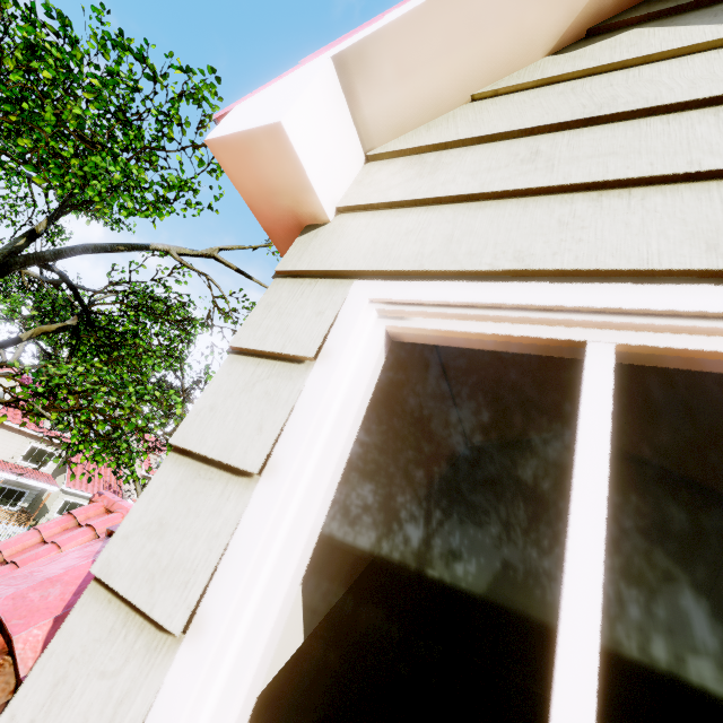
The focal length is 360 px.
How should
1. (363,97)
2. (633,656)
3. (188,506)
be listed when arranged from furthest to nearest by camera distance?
1. (633,656)
2. (363,97)
3. (188,506)

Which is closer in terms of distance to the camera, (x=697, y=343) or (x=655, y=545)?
(x=697, y=343)

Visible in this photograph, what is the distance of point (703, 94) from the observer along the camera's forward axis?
0.77m

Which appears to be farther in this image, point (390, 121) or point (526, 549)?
point (526, 549)

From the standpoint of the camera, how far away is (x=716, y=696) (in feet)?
15.0

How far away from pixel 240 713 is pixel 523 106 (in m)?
1.45

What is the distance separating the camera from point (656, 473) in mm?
3986

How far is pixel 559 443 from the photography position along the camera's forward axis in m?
4.31

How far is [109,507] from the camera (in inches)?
226

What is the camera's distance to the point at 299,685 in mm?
2055

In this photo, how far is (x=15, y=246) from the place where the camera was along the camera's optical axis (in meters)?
6.36

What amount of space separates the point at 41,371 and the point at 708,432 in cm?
703

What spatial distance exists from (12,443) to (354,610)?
33.7 m

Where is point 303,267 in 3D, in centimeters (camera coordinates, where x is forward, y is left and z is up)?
(94, 15, 24)

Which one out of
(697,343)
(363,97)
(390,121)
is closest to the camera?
(697,343)

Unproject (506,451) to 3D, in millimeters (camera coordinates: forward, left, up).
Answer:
(4766, -1914, -1184)

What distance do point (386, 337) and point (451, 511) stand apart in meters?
5.00

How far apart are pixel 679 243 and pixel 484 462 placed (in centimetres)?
481

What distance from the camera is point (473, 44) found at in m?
1.03

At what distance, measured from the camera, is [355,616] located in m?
2.62

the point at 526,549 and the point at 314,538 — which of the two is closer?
the point at 314,538

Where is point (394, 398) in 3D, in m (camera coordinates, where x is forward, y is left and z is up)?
(1.57, -0.15, -0.16)

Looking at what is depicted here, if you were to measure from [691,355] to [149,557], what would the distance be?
0.95 m
